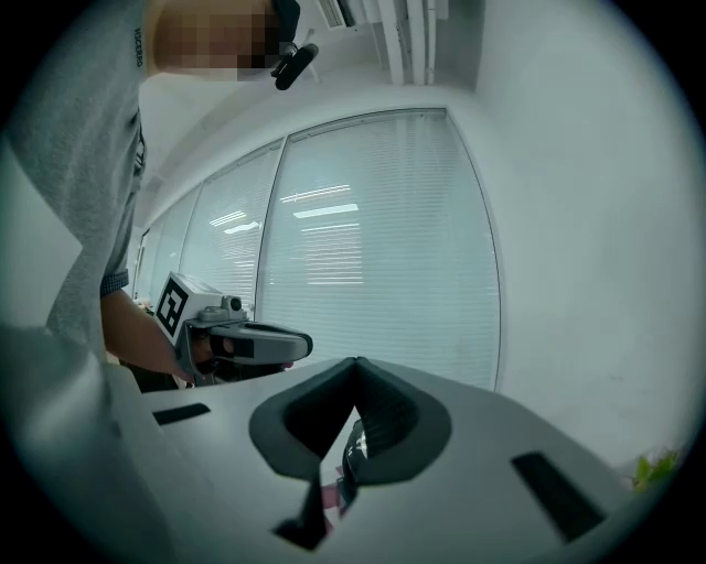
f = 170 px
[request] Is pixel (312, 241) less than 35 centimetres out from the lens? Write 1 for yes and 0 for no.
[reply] 0
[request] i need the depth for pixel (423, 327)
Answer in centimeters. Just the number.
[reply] 56.2
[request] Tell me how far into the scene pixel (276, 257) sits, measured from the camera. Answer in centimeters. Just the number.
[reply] 77.6
